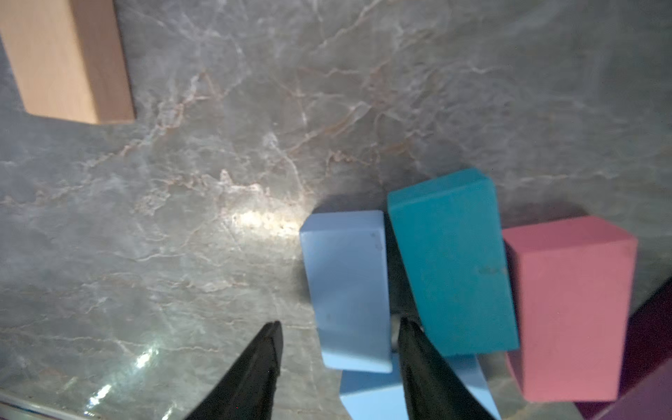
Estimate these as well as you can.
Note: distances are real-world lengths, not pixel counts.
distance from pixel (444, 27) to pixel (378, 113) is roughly 2.8 centimetres
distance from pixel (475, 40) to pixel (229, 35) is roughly 7.5 centimetres
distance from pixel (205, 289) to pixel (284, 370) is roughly 5.9 centimetres
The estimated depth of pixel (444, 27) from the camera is 6.7 centimetres.
